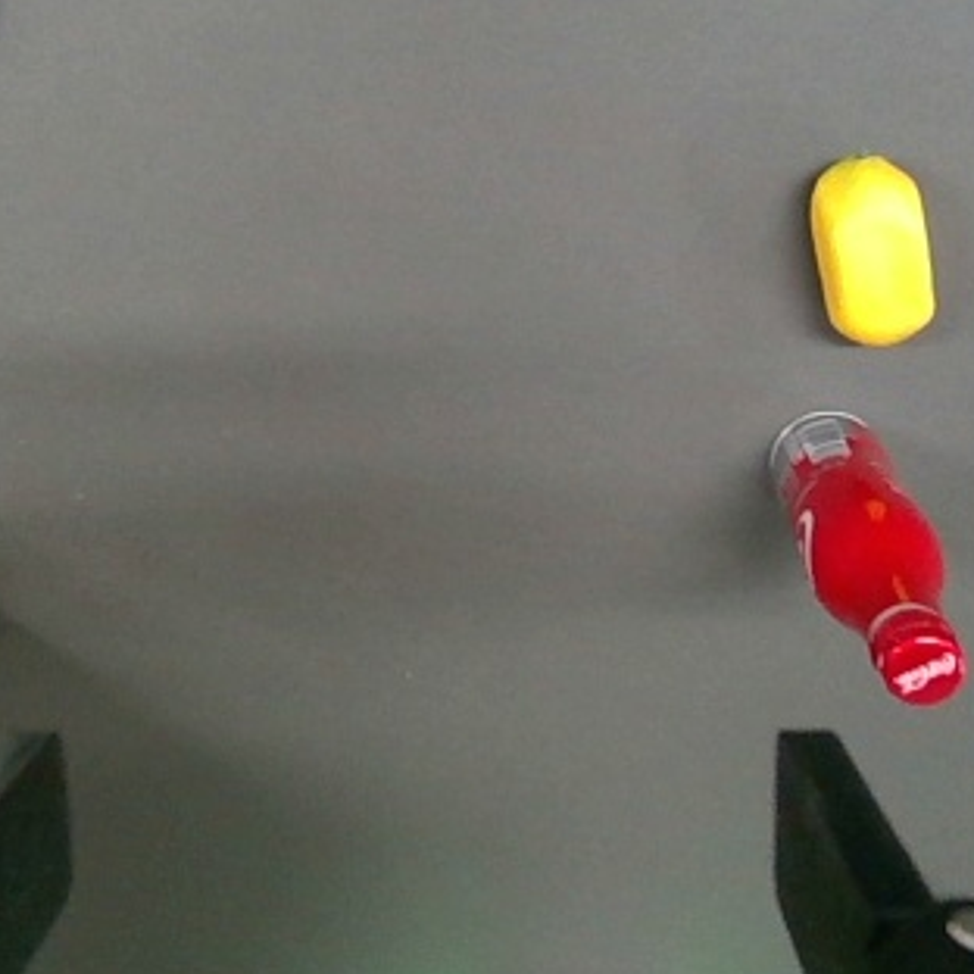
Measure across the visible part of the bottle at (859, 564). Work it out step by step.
True span ≈ 5.1 cm
Edges: (813, 588), (933, 528)
Apparent span = sqrt((933 - 813)^2 + (588 - 528)^2) = 134 px
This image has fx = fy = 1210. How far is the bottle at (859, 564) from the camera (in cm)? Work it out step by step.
Distance from the camera = focal length * true span / apparent span = 1210 * 5.1 / 134 = 46.1 cm
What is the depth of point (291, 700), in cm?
62.2
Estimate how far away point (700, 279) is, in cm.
54.7
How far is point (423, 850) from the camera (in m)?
0.642
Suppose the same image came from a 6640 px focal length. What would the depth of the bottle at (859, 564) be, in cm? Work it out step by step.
Distance from the camera = focal length * true span / apparent span = 6640 * 5.1 / 134 = 252.7 cm
